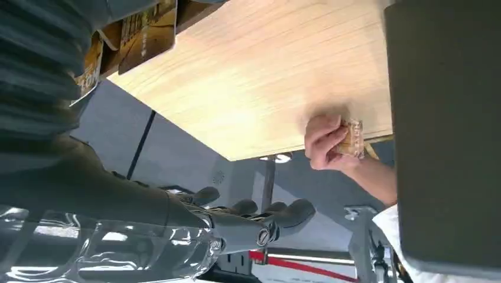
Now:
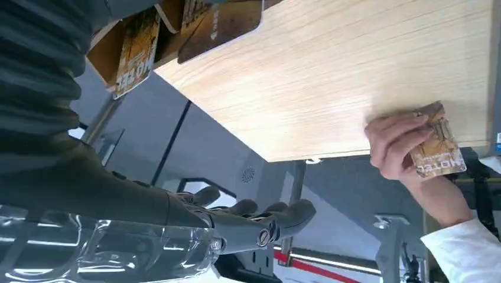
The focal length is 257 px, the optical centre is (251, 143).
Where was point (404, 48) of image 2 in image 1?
[326, 53]
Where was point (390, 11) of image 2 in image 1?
[308, 23]
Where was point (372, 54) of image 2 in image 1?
[302, 58]
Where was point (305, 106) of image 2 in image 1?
[255, 106]
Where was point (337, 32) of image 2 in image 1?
[269, 40]
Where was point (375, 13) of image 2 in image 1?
[297, 25]
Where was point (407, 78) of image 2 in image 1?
[335, 77]
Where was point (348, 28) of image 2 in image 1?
[278, 37]
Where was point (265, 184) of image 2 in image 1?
[235, 185]
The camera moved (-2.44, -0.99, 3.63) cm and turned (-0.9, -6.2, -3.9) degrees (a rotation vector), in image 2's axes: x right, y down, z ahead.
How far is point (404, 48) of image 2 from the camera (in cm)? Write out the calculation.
In image 1: (326, 53)
Lens distortion: small
Without the rotation = (326, 53) rotated by (0.9, 6.2, 3.9) degrees = (364, 51)
Disparity in x = 364 − 404 = -40 px
Pixels from centre = 364 − 251 = 113 px
Depth = (focal length × move right − pixels from centre × move ahead) ÷ disparity = (257 × (-2.44) − 113 × 3.63) ÷ (-40) = (-627.08 − 410.19) ÷ (-40) = -1037.27 ÷ (-40) = 25.9 cm
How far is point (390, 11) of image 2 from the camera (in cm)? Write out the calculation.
In image 1: (308, 23)
Lens distortion: small
Without the rotation = (308, 23) rotated by (0.9, 6.2, 3.9) degrees = (347, 19)
Disparity in x = 347 − 390 = -43 px
Pixels from centre = 347 − 251 = 96 px
Depth = (focal length × move right − pixels from centre × move ahead) ÷ disparity = (257 × (-2.44) − 96 × 3.63) ÷ (-43) = (-627.08 − 348.48) ÷ (-43) = -975.56 ÷ (-43) = 22.7 cm
